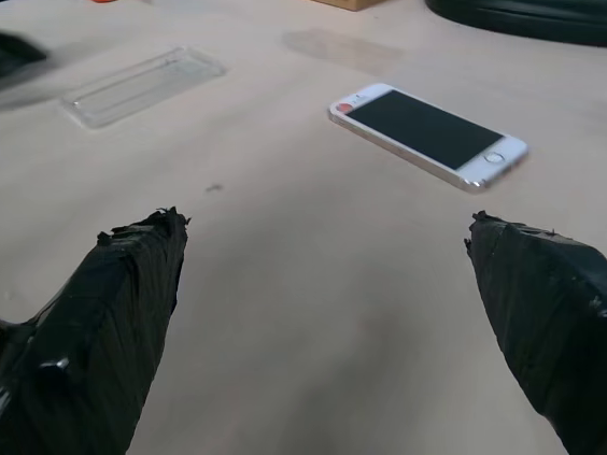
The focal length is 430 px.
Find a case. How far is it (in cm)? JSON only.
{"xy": [142, 84], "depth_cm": 35.3}
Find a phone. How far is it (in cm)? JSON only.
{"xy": [427, 134], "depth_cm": 25.4}
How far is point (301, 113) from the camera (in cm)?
29.4
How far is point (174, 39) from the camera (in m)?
0.42
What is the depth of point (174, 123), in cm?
30.1
